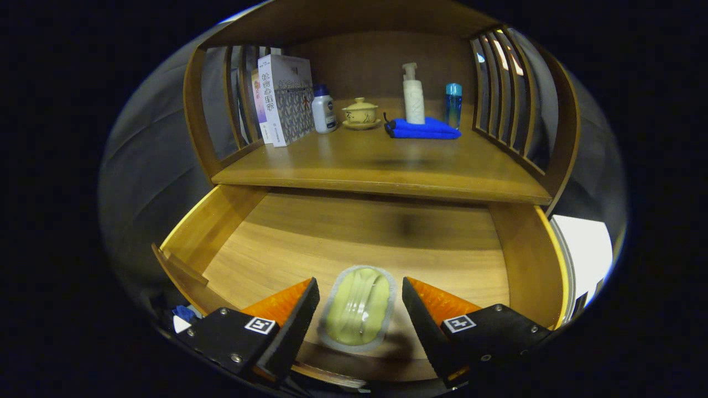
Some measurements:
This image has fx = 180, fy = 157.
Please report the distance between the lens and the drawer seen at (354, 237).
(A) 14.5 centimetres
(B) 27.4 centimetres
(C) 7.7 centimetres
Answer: B
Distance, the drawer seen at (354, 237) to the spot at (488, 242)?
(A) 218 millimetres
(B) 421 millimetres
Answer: A
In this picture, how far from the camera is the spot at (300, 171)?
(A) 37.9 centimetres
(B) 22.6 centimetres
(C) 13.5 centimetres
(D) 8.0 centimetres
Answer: B
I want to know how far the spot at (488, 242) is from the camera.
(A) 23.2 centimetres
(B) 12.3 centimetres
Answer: A
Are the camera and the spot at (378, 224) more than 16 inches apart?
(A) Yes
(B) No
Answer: B
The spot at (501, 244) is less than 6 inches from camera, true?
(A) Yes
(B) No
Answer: B
